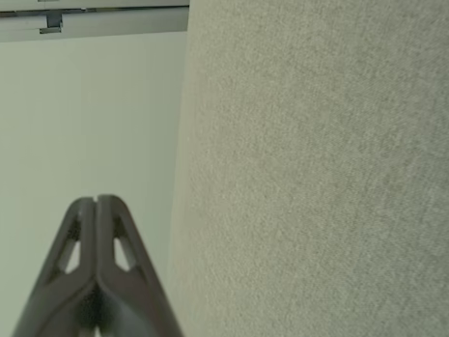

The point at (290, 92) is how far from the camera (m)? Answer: 0.267
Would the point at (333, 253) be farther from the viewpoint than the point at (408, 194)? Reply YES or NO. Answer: YES
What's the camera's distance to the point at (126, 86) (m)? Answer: 0.835
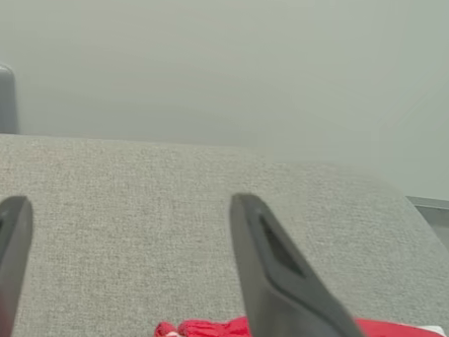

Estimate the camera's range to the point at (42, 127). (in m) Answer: 0.762
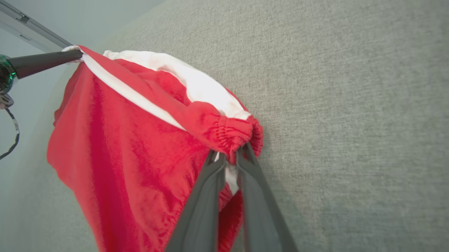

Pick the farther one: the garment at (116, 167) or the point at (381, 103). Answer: garment at (116, 167)
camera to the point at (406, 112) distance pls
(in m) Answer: 0.087
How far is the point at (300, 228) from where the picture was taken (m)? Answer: 0.094
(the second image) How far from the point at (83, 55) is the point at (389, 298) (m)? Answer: 0.508
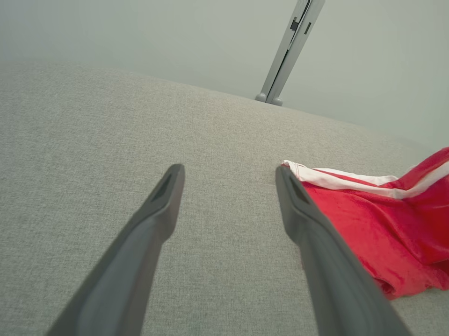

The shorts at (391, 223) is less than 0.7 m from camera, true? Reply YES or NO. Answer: YES
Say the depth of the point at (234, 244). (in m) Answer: 0.232
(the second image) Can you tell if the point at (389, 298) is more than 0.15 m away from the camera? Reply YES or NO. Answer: YES
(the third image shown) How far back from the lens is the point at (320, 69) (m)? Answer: 0.116
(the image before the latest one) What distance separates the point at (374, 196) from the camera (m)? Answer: 0.083
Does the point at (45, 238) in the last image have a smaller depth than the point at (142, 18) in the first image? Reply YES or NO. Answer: YES
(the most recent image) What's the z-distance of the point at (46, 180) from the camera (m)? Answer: 0.221
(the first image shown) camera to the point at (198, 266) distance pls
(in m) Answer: 0.430
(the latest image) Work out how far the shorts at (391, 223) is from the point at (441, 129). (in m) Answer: 1.023
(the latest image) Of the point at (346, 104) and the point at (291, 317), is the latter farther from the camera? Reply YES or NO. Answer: NO
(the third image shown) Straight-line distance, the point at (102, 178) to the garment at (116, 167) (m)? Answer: 0.016
